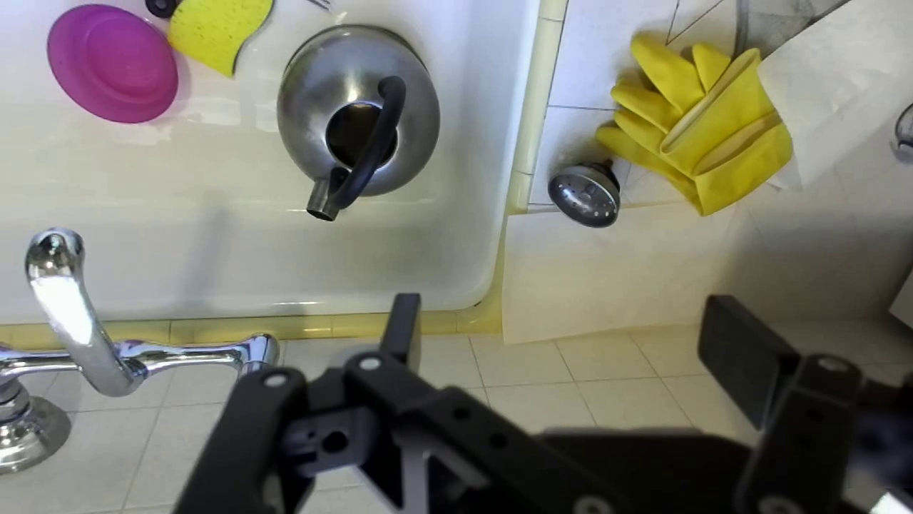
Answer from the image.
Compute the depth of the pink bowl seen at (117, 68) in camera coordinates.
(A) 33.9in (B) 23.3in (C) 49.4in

(B) 23.3in

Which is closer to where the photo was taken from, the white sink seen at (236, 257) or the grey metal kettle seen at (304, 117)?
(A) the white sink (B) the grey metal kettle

(B) the grey metal kettle

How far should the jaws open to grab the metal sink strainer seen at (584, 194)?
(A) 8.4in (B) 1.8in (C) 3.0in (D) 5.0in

(C) 3.0in

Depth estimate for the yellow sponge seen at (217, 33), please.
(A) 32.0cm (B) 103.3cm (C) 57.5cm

(C) 57.5cm

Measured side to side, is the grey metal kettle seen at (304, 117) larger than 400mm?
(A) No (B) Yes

(A) No

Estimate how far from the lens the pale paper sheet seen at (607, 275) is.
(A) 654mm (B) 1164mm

(A) 654mm

